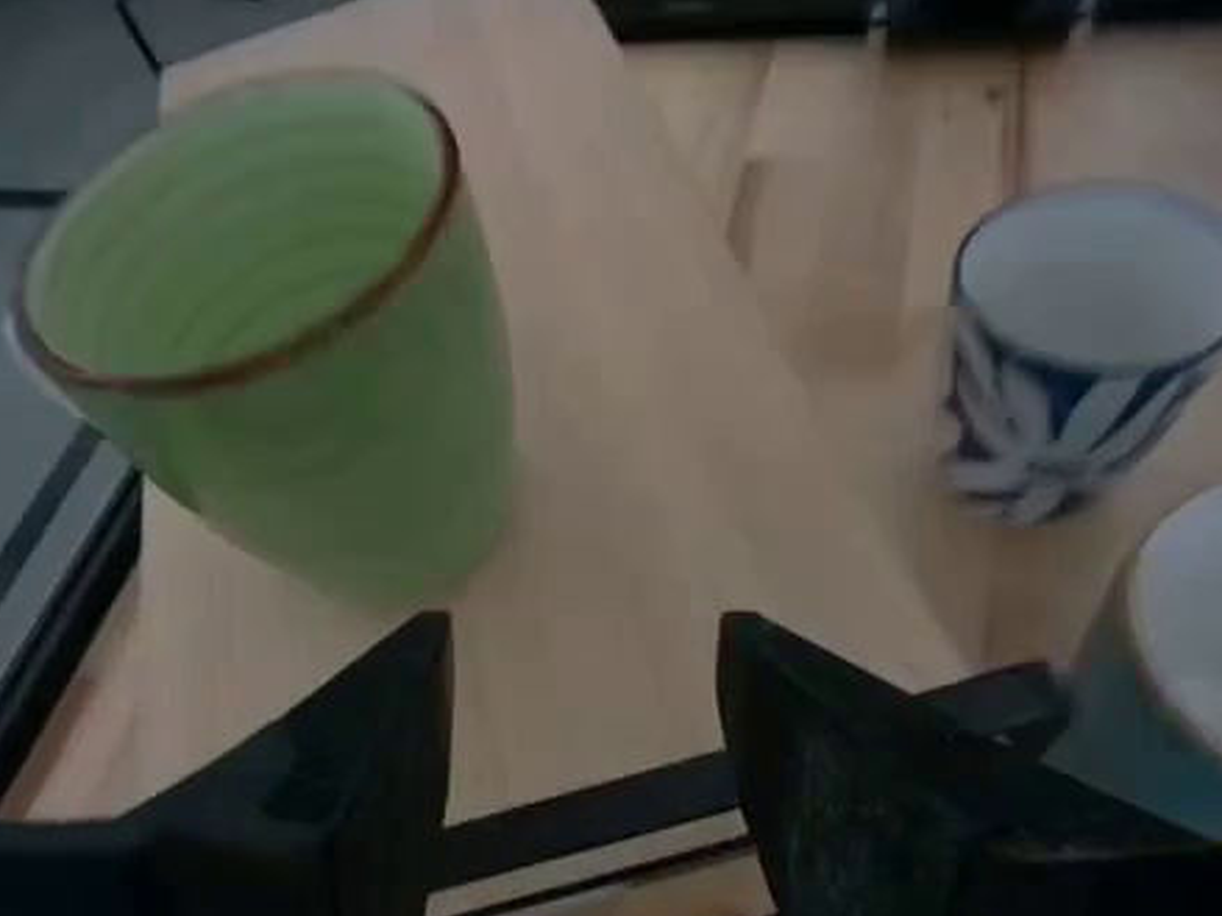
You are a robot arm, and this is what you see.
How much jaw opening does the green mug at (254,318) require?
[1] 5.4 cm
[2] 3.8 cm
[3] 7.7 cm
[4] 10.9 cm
4
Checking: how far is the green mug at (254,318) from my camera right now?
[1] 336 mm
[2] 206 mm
2
